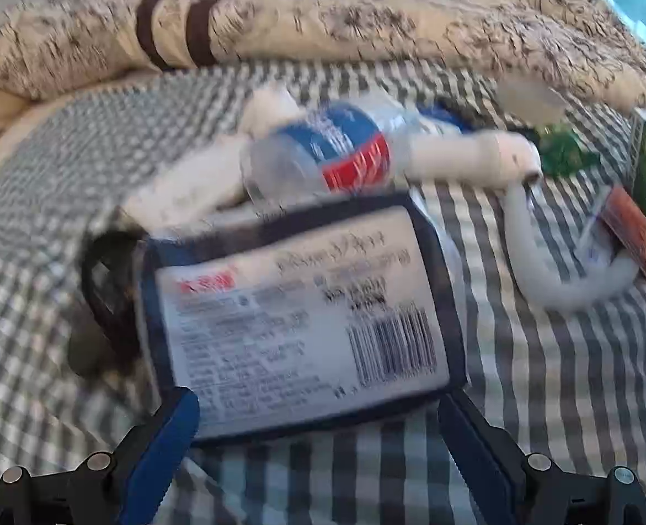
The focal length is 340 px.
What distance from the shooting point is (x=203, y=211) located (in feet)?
0.611

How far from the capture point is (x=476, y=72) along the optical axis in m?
0.358

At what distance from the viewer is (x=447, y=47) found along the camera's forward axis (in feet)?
1.131

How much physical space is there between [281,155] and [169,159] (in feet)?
0.489

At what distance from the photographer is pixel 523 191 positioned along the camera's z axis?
19.5 centimetres

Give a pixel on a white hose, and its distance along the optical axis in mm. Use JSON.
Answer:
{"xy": [544, 286], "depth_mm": 157}

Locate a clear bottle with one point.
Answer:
(326, 154)

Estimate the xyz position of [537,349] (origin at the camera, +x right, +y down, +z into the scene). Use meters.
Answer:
(0.104, 0.039, 0.136)

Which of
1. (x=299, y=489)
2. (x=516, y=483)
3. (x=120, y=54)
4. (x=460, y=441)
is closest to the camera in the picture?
(x=516, y=483)

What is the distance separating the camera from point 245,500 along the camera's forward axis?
102 millimetres

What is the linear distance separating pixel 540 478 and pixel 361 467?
7.4cm

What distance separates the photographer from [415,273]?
11.5 centimetres

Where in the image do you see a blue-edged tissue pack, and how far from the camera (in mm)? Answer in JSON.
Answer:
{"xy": [298, 309], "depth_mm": 117}

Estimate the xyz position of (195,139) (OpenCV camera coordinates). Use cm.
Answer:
(-11.0, -10.9, 26.9)

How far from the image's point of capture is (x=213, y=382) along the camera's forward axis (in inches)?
4.41

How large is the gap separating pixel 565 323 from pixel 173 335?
0.185m

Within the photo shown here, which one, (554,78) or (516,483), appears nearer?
(516,483)

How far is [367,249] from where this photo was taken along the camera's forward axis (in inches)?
4.64

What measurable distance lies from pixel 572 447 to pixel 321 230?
146 millimetres

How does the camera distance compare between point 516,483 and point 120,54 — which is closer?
point 516,483
